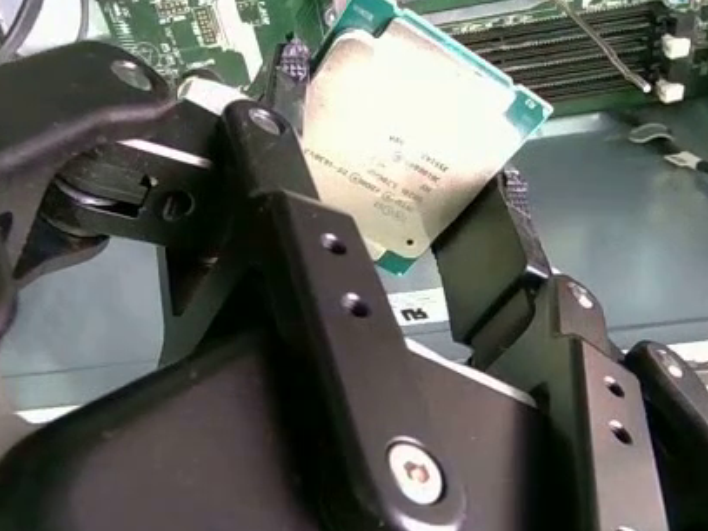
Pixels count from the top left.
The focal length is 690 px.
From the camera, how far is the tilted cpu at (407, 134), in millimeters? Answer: 146
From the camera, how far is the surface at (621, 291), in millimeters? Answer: 240
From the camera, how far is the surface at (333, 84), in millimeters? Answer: 139
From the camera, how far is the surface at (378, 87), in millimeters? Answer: 140
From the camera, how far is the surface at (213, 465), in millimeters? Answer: 64
